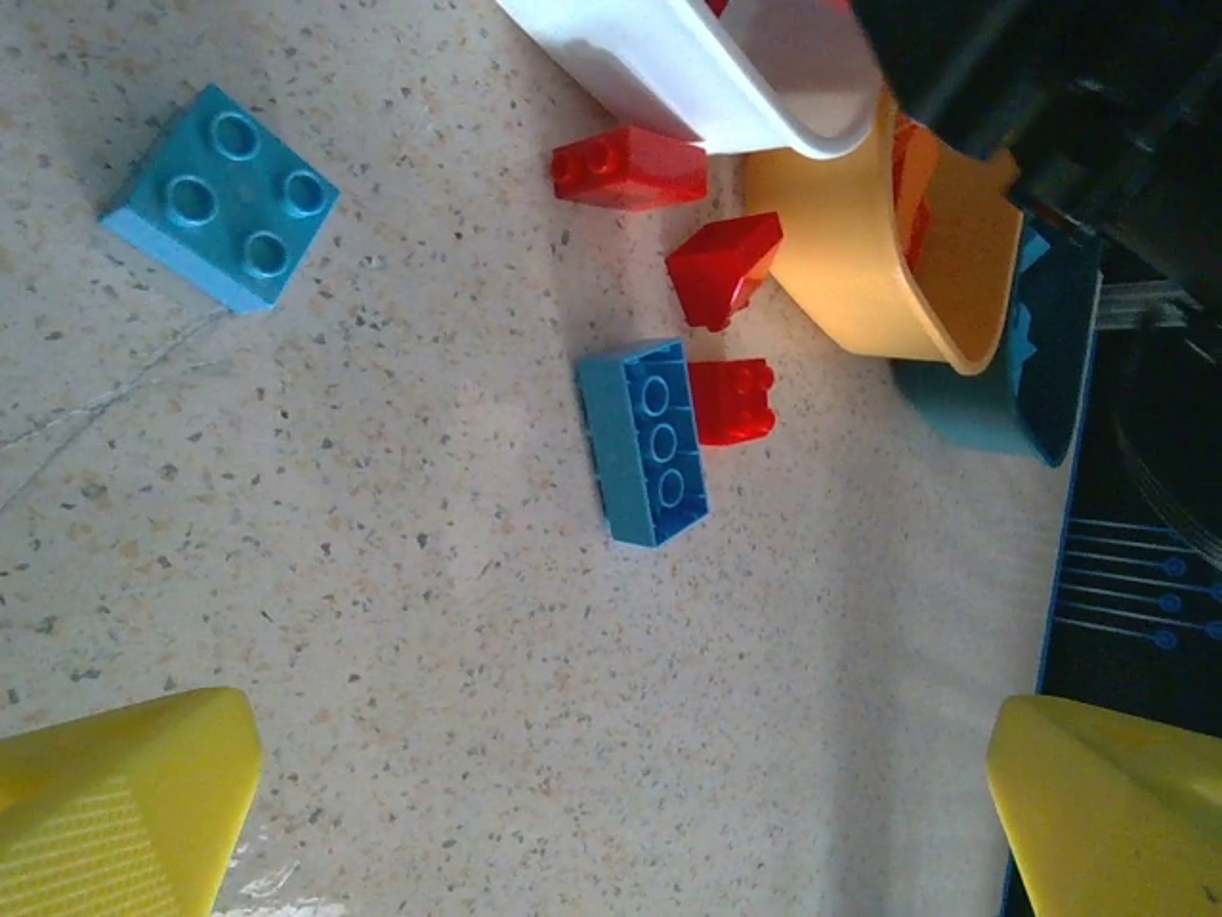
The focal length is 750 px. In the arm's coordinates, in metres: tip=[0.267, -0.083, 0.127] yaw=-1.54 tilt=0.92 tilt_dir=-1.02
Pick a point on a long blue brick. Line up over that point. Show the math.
Long blue brick: at (650, 446)
Going straight down, the gripper lands at: (244, 583)
Offset right in the picture ≈ 0.119 m
Offset up in the picture ≈ 0.028 m
Picture right, in the arm's axes = (cos(yaw), sin(yaw)) = (cos(-1.54), sin(-1.54)) = (0.031, -1.000)
Picture up, in the arm's axes = (-sin(yaw), cos(yaw)) = (1.000, 0.031)
Move = offset right * picture right + offset up * picture up = 0.119 * (0.031, -1.000) + 0.028 * (1.000, 0.031) = (0.032, -0.118) m
Target = tip + move = (0.267, -0.083) + (0.032, -0.118) = (0.299, -0.201) m
Distance to move = sqrt(0.032^2 + (-0.118)^2) = 0.122 m
Already lined up (within 0.02 m)? 0.122 >= 0.02, so no
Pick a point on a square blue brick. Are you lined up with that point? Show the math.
Square blue brick: at (220, 191)
Going straight down, the gripper lands at: (244, 583)
Offset right in the picture ≈ -0.010 m
Offset up in the picture ≈ 0.083 m
Picture right, in the arm's axes = (cos(yaw), sin(yaw)) = (cos(-1.54), sin(-1.54)) = (0.031, -1.000)
Picture up, in the arm's axes = (-sin(yaw), cos(yaw)) = (1.000, 0.031)
Move = offset right * picture right + offset up * picture up = -0.010 * (0.031, -1.000) + 0.083 * (1.000, 0.031) = (0.083, 0.013) m
Target = tip + move = (0.267, -0.083) + (0.083, 0.013) = (0.350, -0.070) m
Distance to move = sqrt(0.083^2 + 0.013^2) = 0.084 m
Lined up (within 0.02 m)? 0.084 >= 0.02, so no
